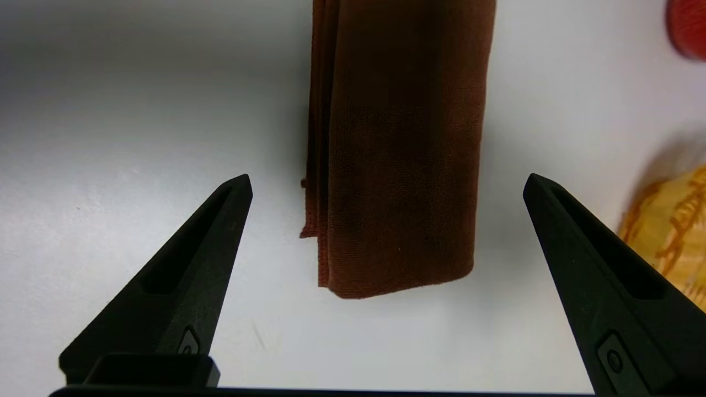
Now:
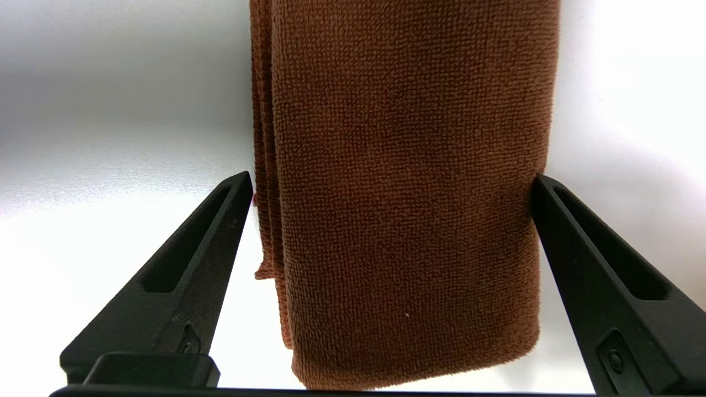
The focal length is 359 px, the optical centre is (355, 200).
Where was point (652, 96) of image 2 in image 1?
[533, 119]
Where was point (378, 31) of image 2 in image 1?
[397, 85]
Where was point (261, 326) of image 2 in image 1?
[298, 272]
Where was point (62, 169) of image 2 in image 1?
[164, 163]
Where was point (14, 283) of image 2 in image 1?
[117, 249]
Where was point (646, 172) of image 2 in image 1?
[532, 164]
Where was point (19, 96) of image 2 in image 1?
[139, 111]
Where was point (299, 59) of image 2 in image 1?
[348, 96]
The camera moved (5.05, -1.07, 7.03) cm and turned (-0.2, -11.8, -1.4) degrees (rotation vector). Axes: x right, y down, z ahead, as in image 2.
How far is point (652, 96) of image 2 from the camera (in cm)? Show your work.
Match in image 1: (533, 119)
Lens distortion: small
Corrected for the turn = (533, 119) rotated by (0.2, 11.8, 1.4) degrees = (640, 112)
Parallax in y = 112 - 96 = 16 px
Pixels from centre = 112 - 200 = -88 px
Depth = (focal length × move down - pixels from centre × move ahead) / parallax = (359 × (-1.07) - (-88) × 7.03) / 16 = (-384.13 - (-618.64)) / 16 = 234.51 / 16 = 14.7 cm
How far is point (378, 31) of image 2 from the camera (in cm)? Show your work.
Match in image 1: (397, 85)
Lens distortion: small
Corrected for the turn = (397, 85) rotated by (0.2, 11.8, 1.4) degrees = (478, 80)
Parallax in x = 478 - 378 = 100 px
Pixels from centre = 478 - 355 = 123 px
Depth = (focal length × move right - pixels from centre × move ahead) / parallax = (359 × 5.05 - 123 × 7.03) / 100 = (1812.95 - 864.69) / 100 = 948.26 / 100 = 9.5 cm
